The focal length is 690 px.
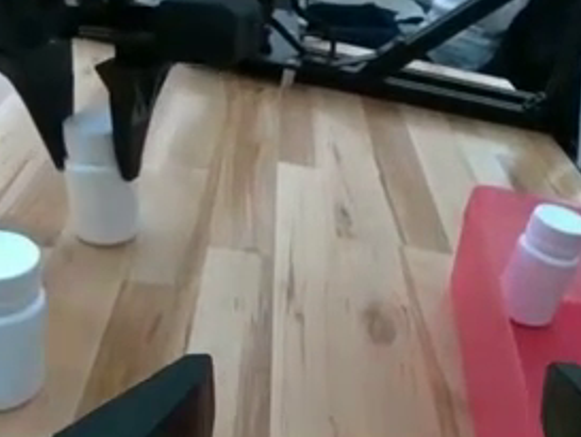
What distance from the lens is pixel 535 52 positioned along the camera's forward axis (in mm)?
803

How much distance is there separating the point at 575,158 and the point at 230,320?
0.490m

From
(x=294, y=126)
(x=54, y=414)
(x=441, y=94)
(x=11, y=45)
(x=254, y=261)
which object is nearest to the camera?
(x=54, y=414)

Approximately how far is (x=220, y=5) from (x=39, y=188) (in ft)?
0.658

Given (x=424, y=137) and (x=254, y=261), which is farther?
(x=424, y=137)

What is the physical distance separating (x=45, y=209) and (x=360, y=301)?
208mm

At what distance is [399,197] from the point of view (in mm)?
565

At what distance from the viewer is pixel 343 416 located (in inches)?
13.34

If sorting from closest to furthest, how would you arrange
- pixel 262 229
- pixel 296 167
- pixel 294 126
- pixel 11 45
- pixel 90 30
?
pixel 11 45 → pixel 90 30 → pixel 262 229 → pixel 296 167 → pixel 294 126

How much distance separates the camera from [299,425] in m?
0.328

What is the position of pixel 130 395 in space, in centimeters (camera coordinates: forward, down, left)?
(8.8, 2.3, 2.0)

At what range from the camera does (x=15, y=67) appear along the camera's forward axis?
370 mm

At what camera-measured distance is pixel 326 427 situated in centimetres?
33.1

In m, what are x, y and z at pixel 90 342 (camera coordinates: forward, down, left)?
(0.352, 0.063, 0.101)

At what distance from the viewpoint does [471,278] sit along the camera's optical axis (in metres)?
0.401

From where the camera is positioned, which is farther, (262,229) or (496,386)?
(262,229)

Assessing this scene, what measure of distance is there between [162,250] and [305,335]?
10.9 cm

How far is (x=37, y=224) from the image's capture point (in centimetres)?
43.1

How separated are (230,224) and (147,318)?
118 mm

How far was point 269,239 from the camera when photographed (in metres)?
0.470

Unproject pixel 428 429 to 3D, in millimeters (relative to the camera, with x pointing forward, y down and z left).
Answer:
(342, 108, -71)

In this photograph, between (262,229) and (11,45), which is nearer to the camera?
(11,45)

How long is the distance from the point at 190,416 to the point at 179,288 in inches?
12.53
